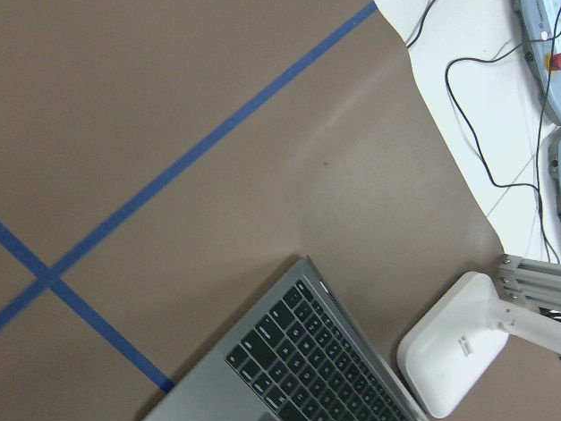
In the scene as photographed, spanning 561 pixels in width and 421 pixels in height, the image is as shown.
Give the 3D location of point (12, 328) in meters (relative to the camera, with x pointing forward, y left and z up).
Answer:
(0.304, 0.196, -0.087)

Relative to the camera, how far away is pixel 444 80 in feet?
2.109

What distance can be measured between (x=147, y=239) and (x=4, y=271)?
0.102 meters

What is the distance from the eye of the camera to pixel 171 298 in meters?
0.356

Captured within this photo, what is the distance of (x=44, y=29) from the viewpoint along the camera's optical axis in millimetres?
301

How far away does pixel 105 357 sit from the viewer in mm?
334

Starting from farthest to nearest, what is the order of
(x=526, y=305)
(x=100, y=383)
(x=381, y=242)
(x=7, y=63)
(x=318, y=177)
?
(x=526, y=305)
(x=381, y=242)
(x=318, y=177)
(x=100, y=383)
(x=7, y=63)

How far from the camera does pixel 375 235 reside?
1.494 ft

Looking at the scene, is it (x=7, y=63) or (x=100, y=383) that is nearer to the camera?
(x=7, y=63)

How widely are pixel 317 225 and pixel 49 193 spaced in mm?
238

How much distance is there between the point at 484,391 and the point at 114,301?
496mm

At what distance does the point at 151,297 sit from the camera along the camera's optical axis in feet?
1.144

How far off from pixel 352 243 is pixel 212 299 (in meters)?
0.160

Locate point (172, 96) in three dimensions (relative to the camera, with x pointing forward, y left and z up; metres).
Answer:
(0.346, 0.090, 0.095)

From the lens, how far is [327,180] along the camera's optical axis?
42.2 cm

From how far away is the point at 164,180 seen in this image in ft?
1.140

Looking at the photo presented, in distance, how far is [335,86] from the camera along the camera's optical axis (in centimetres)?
41.9

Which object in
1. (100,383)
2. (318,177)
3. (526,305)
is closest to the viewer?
(100,383)

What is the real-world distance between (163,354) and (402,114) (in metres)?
0.347

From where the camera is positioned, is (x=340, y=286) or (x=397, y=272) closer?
(x=340, y=286)

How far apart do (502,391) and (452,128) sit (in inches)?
15.57

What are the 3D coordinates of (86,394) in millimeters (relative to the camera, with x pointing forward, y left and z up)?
(329, 154, -147)

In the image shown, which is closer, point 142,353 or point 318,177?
point 142,353
